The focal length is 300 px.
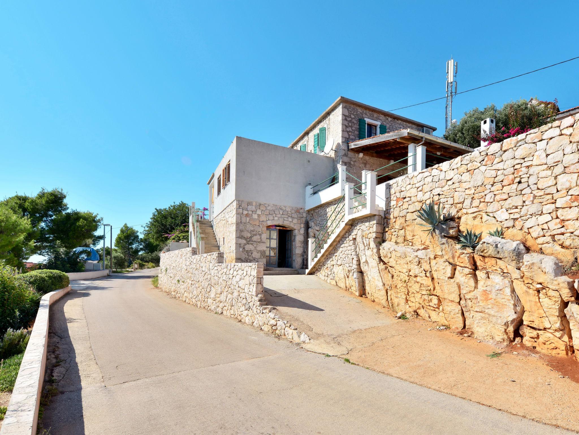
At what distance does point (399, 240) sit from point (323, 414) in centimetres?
614

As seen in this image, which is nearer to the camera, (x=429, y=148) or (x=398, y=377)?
(x=398, y=377)

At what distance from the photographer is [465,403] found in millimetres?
3930

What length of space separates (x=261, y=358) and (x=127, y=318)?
19.2 ft

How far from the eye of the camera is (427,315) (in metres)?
7.60

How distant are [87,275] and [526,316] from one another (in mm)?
29559

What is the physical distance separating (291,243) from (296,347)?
27.4 ft

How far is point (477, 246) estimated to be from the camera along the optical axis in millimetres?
6434

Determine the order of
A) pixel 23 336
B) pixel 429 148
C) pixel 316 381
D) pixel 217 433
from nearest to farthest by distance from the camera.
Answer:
1. pixel 217 433
2. pixel 316 381
3. pixel 23 336
4. pixel 429 148

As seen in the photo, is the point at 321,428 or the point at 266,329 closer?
the point at 321,428

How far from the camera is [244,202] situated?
13.2 m

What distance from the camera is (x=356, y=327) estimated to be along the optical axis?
7.19 metres

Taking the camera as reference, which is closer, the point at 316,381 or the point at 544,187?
the point at 316,381

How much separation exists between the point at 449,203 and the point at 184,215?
34512 mm

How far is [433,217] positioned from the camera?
300 inches

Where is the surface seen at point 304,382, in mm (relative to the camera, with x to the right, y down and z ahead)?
(219, 2477, 4578)

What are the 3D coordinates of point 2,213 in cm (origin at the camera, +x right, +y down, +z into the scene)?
(-1584, -24, 1680)

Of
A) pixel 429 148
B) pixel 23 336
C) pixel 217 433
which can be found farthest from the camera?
pixel 429 148

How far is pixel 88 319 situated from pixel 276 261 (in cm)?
760

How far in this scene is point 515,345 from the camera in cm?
559

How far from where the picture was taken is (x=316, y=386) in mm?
4414

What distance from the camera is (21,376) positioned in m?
4.00

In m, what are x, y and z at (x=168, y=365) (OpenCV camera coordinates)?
(-2.12, 2.59, 5.35)
